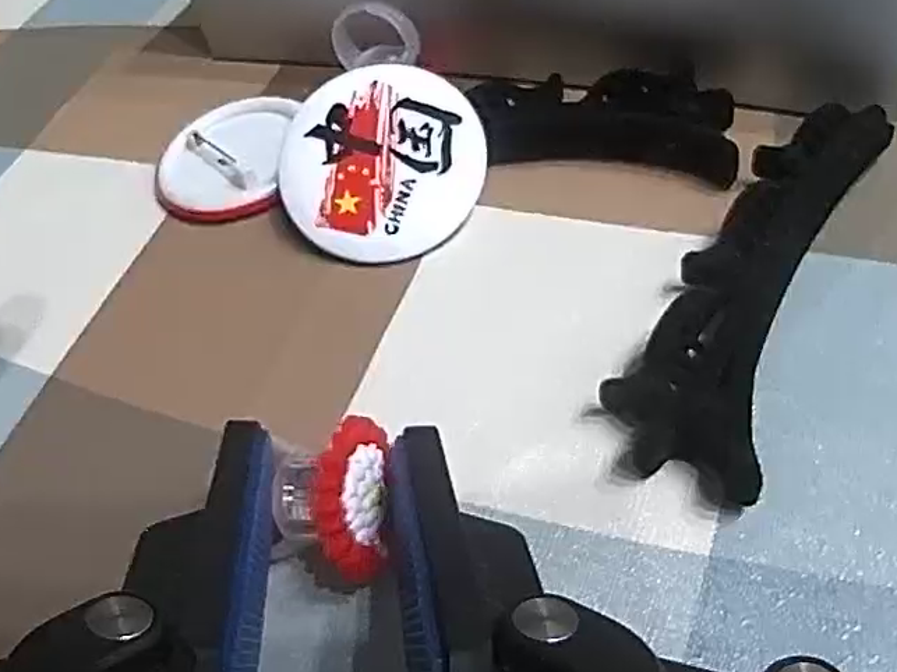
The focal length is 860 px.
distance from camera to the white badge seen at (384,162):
6.8 inches
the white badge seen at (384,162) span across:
1.6 inches
